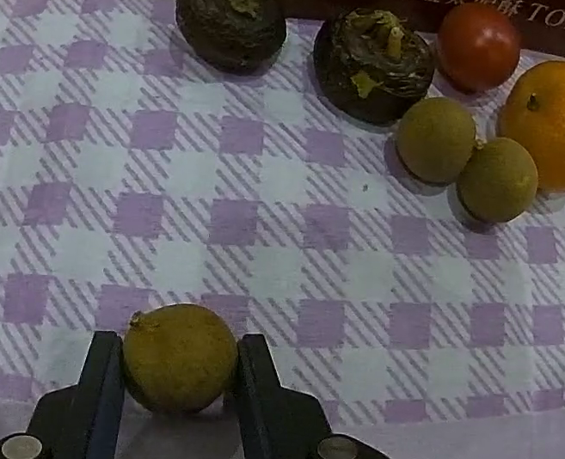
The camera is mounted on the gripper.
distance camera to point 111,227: 136 mm
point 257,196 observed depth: 148 mm
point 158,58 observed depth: 159 mm
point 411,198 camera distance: 158 mm
